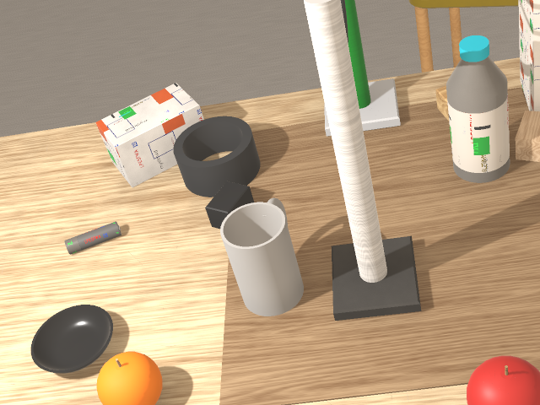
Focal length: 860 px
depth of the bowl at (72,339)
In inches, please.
36.1 inches.

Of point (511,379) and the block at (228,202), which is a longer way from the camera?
The block at (228,202).

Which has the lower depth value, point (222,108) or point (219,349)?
Point (219,349).

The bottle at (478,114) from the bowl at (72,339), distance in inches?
19.4 inches.

